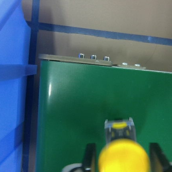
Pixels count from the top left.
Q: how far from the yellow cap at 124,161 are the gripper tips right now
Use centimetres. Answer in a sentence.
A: The gap from the gripper tips to the yellow cap at 124,161 is around 1.3 cm.
